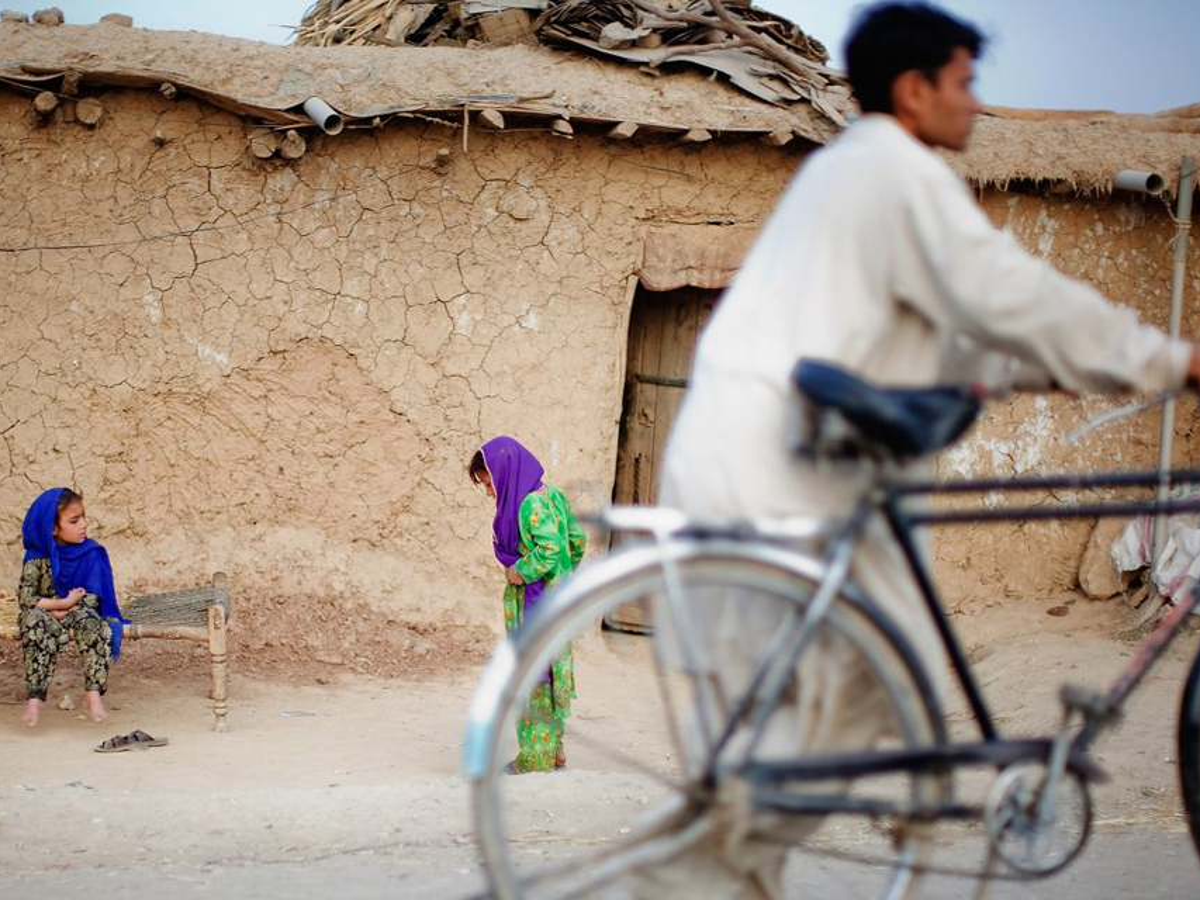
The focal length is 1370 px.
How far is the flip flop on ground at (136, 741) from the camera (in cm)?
550.4
